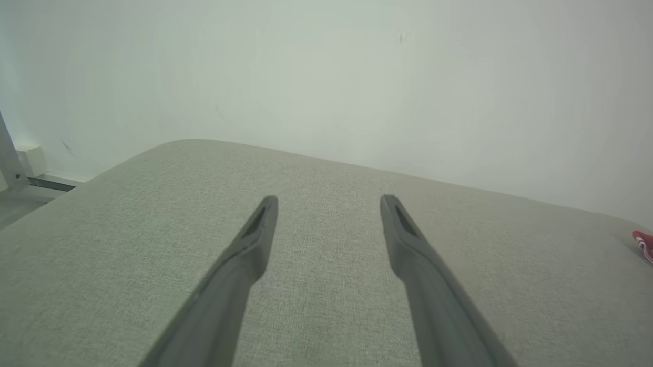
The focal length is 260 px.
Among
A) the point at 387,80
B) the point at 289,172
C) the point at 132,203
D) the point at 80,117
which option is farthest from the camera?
the point at 80,117

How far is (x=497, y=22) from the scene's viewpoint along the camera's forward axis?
20.90 inches

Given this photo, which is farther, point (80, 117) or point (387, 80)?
point (80, 117)

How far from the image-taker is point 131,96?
0.64m

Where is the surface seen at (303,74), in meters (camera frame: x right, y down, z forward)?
(-0.051, -0.253, 0.601)

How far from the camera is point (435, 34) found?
1.804 feet

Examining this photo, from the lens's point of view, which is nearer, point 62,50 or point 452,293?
point 452,293

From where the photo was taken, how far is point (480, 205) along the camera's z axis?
41.6cm

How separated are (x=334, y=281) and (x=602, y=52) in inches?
30.35

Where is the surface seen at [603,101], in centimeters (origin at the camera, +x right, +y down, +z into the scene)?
(65.6, -19.6, 57.3)

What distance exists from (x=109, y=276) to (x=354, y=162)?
0.56m

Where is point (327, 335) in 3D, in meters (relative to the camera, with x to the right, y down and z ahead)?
(0.001, 0.119, 0.192)

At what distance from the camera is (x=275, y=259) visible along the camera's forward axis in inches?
9.64

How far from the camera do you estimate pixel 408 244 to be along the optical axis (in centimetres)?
7.7

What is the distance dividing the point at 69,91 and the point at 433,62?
0.91 metres

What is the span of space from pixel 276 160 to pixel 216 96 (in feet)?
1.02

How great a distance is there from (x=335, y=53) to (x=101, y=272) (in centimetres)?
56.4

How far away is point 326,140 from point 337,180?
0.27m

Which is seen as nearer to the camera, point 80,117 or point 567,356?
point 567,356

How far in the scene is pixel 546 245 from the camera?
335mm

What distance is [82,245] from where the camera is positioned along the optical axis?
0.755 feet

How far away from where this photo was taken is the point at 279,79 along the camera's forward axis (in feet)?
2.00

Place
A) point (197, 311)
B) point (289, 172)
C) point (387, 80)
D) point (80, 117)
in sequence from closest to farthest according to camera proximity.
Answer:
1. point (197, 311)
2. point (289, 172)
3. point (387, 80)
4. point (80, 117)
